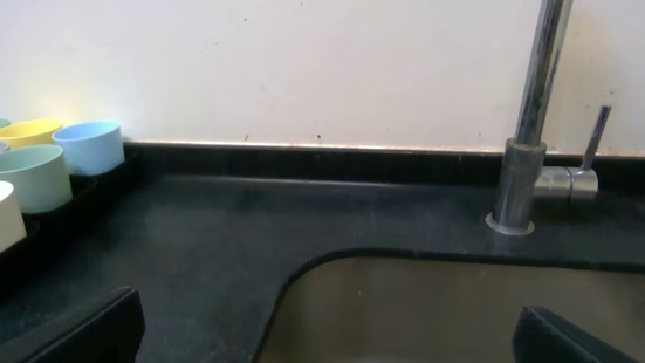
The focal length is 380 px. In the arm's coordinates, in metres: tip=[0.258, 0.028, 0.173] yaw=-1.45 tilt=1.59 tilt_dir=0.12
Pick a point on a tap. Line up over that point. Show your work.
Tap: at (536, 108)
Spot straight below the gripper: below the picture
Offset right in the picture ≈ 0.193 m
Offset up in the picture ≈ 0.297 m
Picture right, in the arm's axes = (cos(yaw), sin(yaw)) = (cos(-1.45), sin(-1.45)) = (0.121, -0.993)
Picture up, in the arm's axes = (-sin(yaw), cos(yaw)) = (0.993, 0.121)
Move = offset right × picture right + offset up × picture up = 0.193 × (0.121, -0.993) + 0.297 × (0.993, 0.121) = (0.318, -0.156) m
Goal = tip + move = (0.258, 0.028) + (0.318, -0.156) = (0.576, -0.128) m
Length of the move = √(0.318² + (-0.156)²) = 0.354 m
Lined up before the move (within 0.02 m)? 0.354 ≥ 0.02, so no
